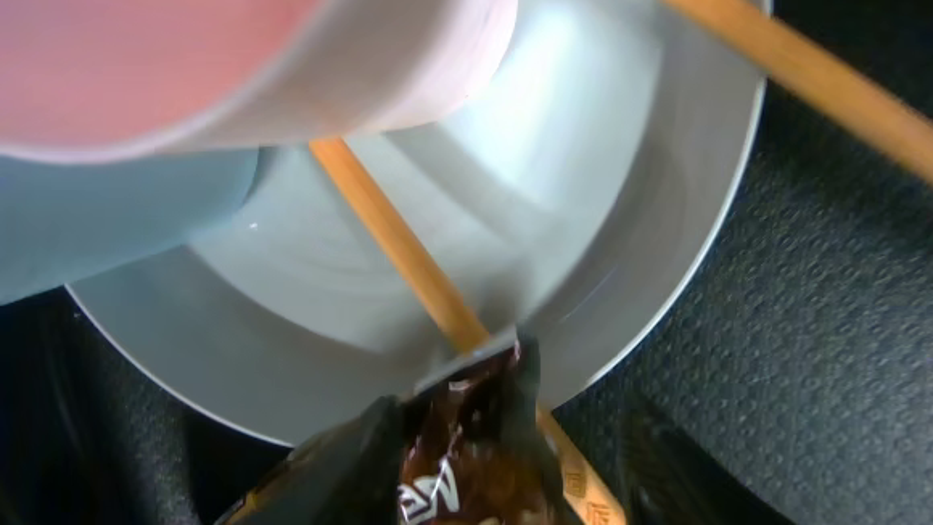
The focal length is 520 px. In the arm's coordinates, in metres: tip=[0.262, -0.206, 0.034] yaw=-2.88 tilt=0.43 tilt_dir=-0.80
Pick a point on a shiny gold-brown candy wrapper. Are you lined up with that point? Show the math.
Shiny gold-brown candy wrapper: pixel (467, 453)
Spot straight below the gripper: (515, 412)
Error right in the picture ≈ -0.008 m
Error up in the picture ≈ -0.007 m
Picture right, in the arm's axes = (cos(yaw), sin(yaw)) = (cos(-2.88), sin(-2.88)) = (-0.966, -0.259)
Picture up, in the arm's axes = (-sin(yaw), cos(yaw)) = (0.259, -0.966)
Move = error right × picture right + error up × picture up = -0.008 × (-0.966, -0.259) + (-0.007) × (0.259, -0.966) = (0.006, 0.009) m
New position = tip + move = (0.262, -0.206) + (0.006, 0.009) = (0.268, -0.197) m
Length of the move = √(0.006² + 0.009²) = 0.011 m
Lined up (within 0.02 m)? 0.011 < 0.02, so yes
